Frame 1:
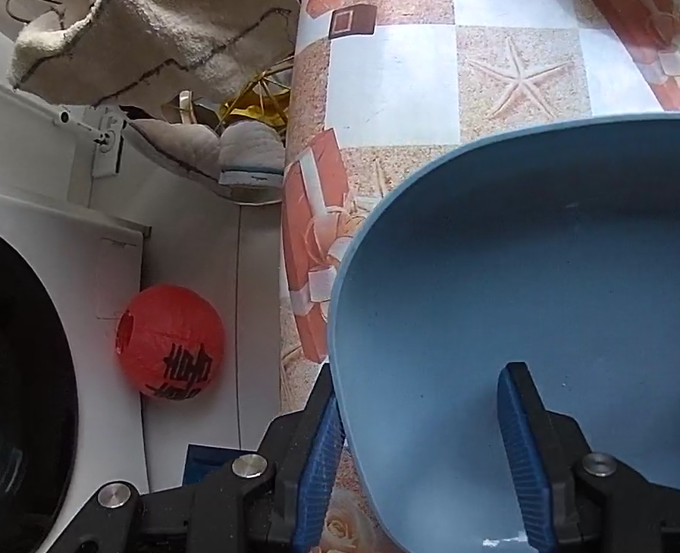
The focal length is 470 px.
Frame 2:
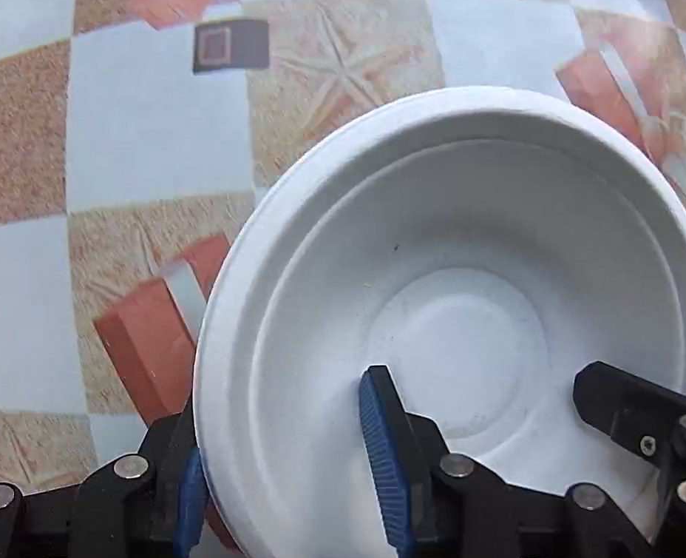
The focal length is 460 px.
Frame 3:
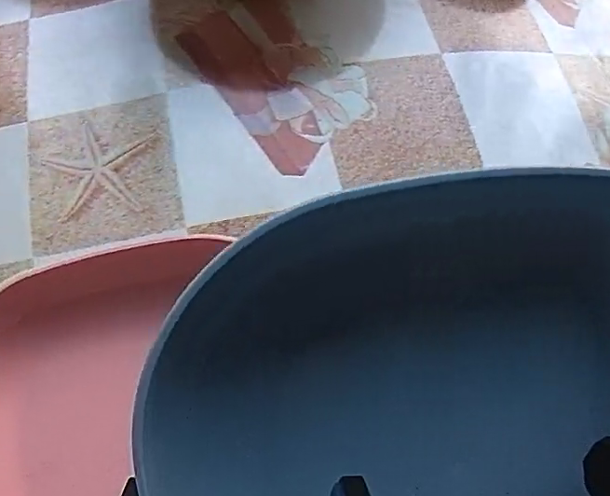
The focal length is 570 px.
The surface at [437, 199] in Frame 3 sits 10.6cm from the camera.
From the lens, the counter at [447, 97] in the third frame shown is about 24.4cm away.
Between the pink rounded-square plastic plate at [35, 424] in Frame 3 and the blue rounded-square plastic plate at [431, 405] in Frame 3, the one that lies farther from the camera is the pink rounded-square plastic plate.
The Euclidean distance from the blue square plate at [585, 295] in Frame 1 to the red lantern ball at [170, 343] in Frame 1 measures 64.9cm.
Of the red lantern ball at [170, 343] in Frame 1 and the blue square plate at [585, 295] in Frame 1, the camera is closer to the blue square plate.
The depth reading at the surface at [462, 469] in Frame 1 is 12.6cm.
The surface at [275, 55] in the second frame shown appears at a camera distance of 13.6cm.
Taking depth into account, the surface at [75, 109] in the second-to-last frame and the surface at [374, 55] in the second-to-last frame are 10.5cm apart.
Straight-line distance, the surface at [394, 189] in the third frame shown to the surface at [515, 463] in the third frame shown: 8.2cm.
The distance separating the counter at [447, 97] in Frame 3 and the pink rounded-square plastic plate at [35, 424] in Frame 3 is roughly 21.4cm.
